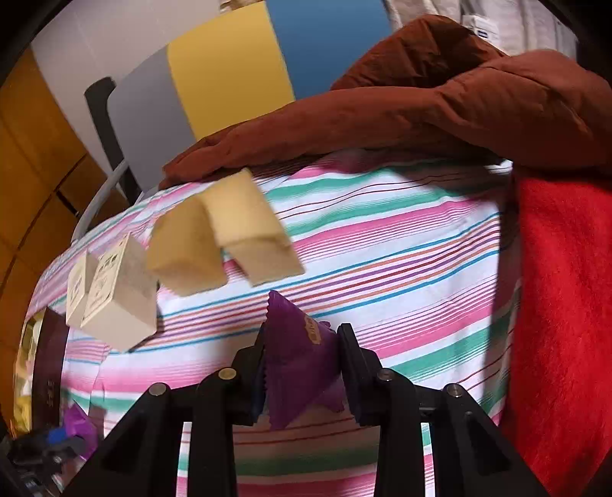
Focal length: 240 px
Query: Is the surface at (340,277) farther from the camera than the surface at (431,177), or is it the other way around?
Result: The more distant is the surface at (431,177).
Query: Where in the image can you see the brown jacket?
Result: (402,115)
Query: The surface at (458,228) vs the surface at (339,174), which is nearer the lens?
Result: Looks like the surface at (458,228).
